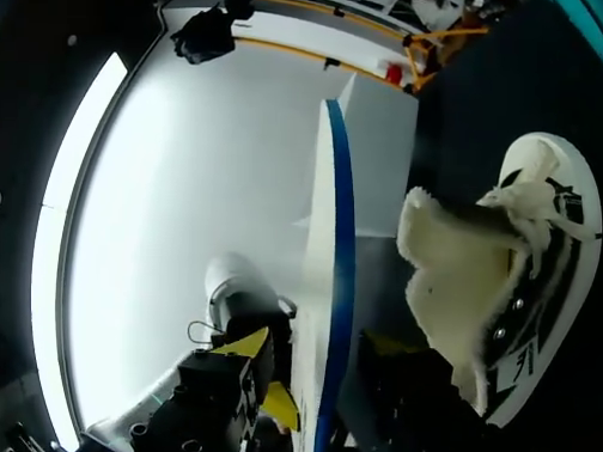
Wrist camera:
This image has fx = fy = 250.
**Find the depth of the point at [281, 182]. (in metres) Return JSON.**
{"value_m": 1.66}

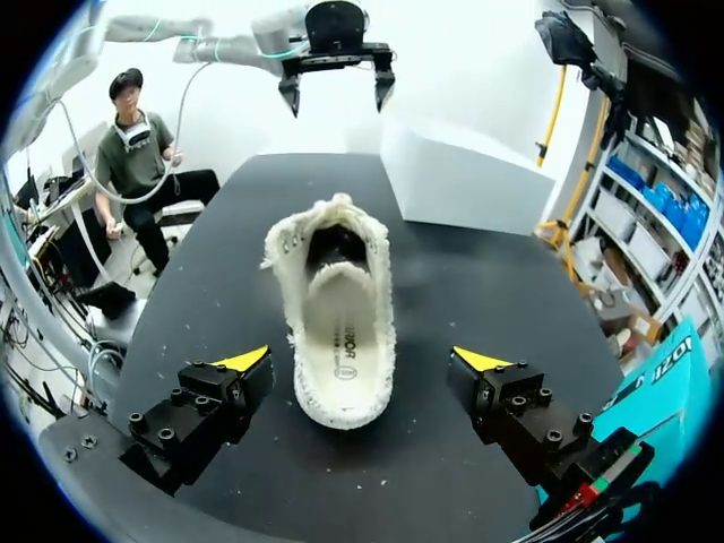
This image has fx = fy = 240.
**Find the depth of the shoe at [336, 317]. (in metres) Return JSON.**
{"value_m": 0.20}

